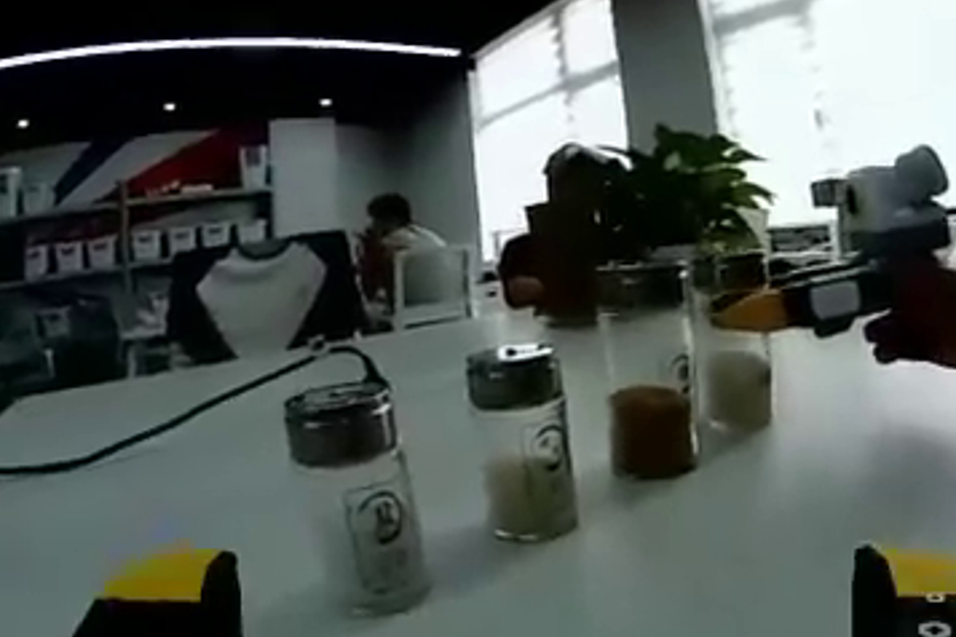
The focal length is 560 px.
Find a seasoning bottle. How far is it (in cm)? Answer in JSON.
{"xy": [644, 298], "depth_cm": 30.4}
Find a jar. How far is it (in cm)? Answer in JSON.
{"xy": [518, 405], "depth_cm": 24.8}
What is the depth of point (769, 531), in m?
0.230
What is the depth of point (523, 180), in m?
4.054
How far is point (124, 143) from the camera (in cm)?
385.3
